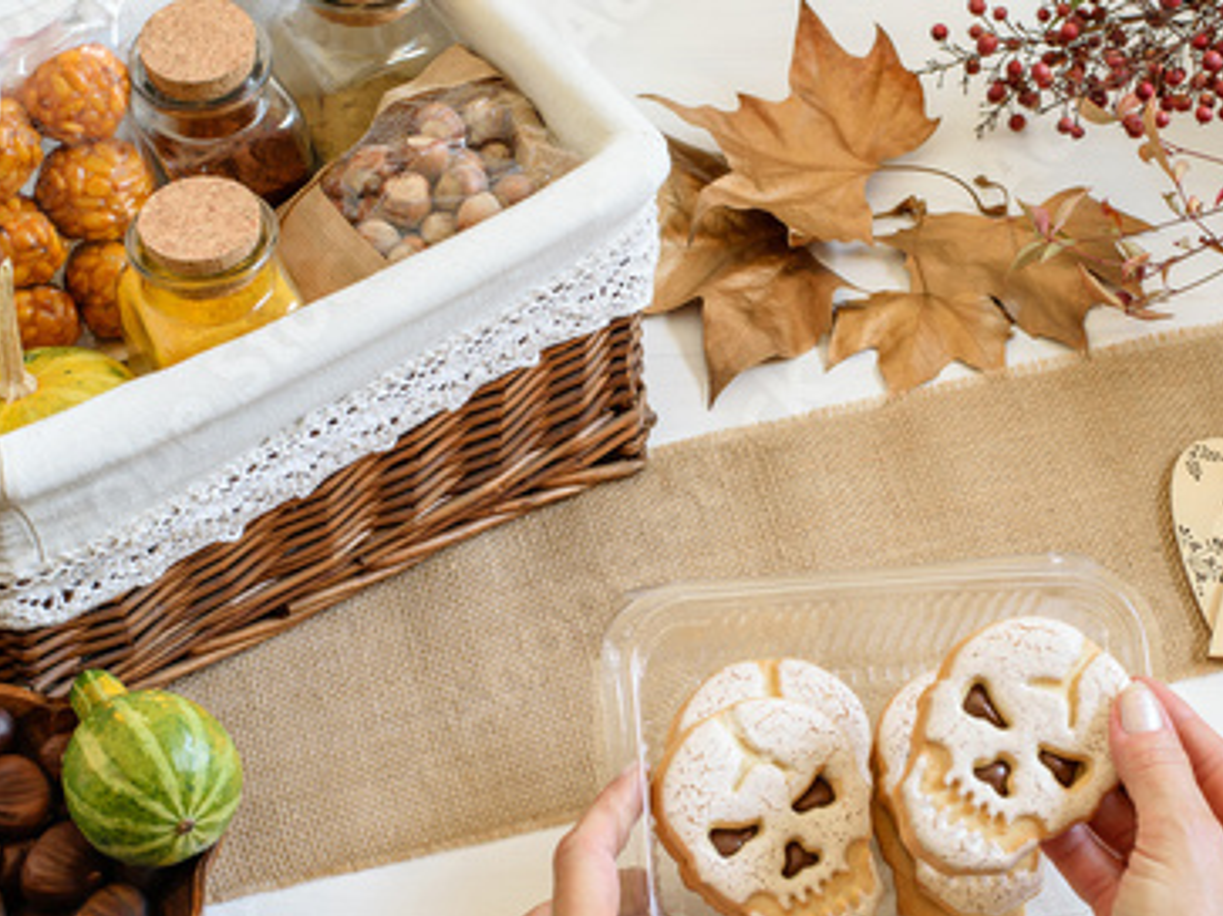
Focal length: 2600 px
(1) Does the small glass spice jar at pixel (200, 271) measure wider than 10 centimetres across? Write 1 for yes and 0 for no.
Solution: 0
